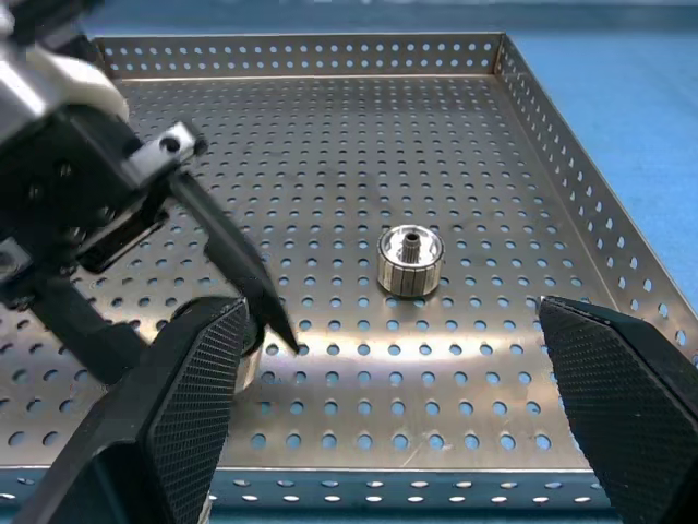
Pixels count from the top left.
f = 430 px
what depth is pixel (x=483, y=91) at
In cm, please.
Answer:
43.2 cm
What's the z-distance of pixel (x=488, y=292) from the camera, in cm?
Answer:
24.7 cm
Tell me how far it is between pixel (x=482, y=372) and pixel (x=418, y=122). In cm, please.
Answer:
25.1 cm
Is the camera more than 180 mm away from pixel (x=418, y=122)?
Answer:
yes
